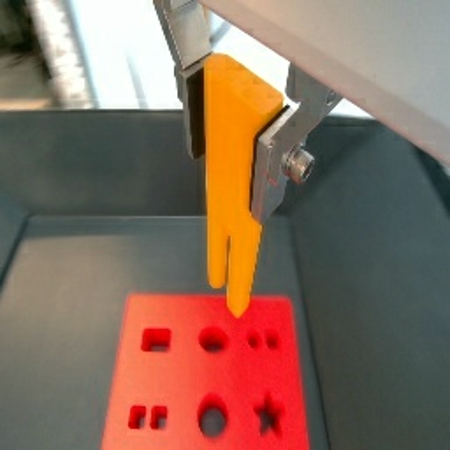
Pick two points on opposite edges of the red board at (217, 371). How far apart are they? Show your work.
True size ~ 22.8 cm
Opposite edges: (116, 371), (299, 371)
Size in pixels = 299 - 116 = 183 px
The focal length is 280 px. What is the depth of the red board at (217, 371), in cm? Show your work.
Distance from the camera = focal length * true size / size in pixels = 280 * 22.8 / 183 = 34.9 cm
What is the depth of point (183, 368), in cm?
34.2
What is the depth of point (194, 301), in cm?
38.6
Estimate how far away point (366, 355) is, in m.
0.345
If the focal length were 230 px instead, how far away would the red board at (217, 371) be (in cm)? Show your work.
Distance from the camera = focal length * true size / size in pixels = 230 * 22.8 / 183 = 28.7 cm
